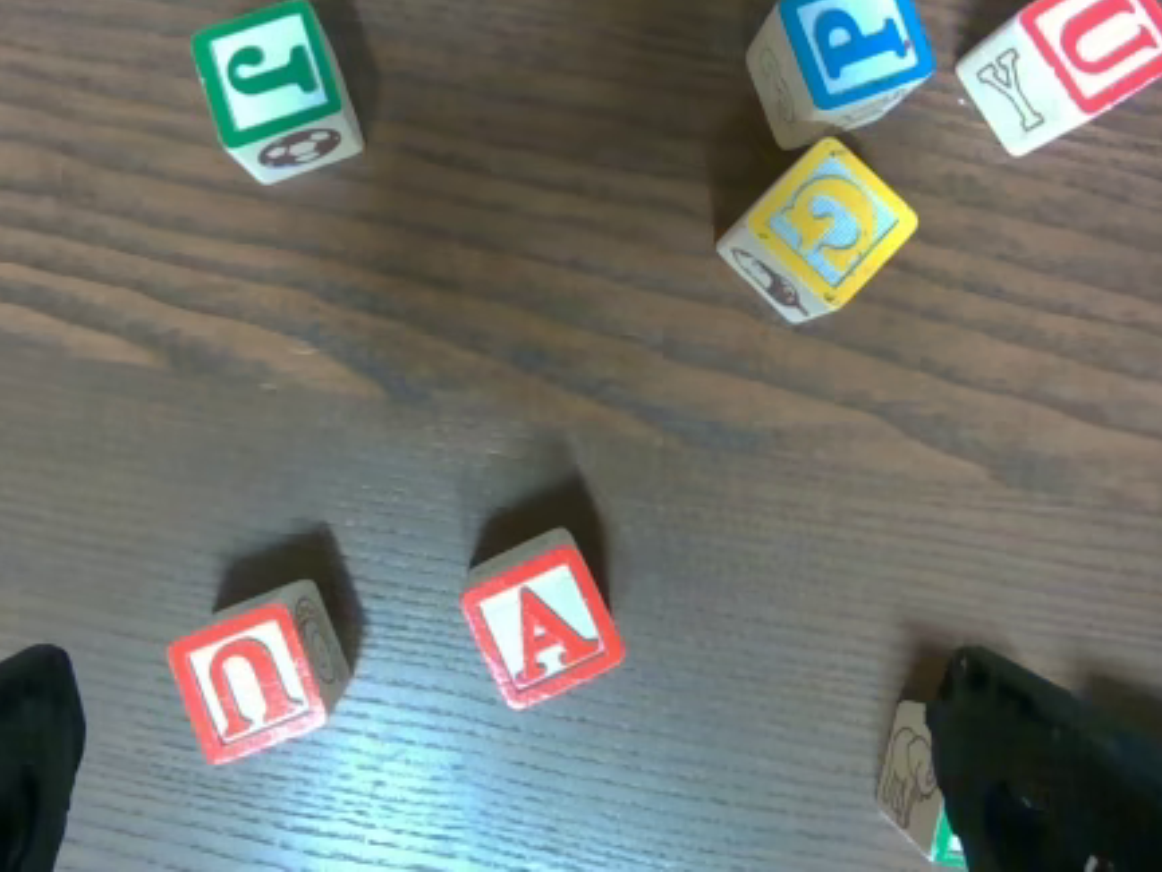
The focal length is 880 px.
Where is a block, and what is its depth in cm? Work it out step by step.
Location: (1090, 41)
Endpoints: (1036, 4), (1103, 111)
Size in pixels = √((1103 − 1036)² + (111 − 4)²) = 126 px
Physical size ≈ 2.9 cm
Distance = focal length × physical size ÷ size in pixels = 880 × 2.9 ÷ 126 = 20.3 cm
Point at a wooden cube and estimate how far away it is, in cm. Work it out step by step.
Location: (261, 666)
Endpoints: (186, 703), (338, 642)
Size in pixels = √((338 − 186)² + (703 − 642)²) = 164 px
Physical size ≈ 3.8 cm
Distance = focal length × physical size ÷ size in pixels = 880 × 3.8 ÷ 164 = 20.4 cm
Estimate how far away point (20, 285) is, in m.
0.234
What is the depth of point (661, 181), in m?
0.231
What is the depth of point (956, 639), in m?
0.226
